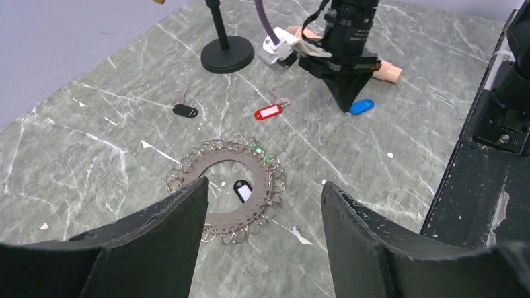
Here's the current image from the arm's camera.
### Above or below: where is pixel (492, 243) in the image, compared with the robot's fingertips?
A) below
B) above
A

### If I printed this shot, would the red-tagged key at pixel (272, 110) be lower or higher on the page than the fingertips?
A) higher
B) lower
A

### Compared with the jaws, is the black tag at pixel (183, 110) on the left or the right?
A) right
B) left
B

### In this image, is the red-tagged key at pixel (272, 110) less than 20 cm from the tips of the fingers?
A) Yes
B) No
B

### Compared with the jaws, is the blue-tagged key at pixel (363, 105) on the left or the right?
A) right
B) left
A

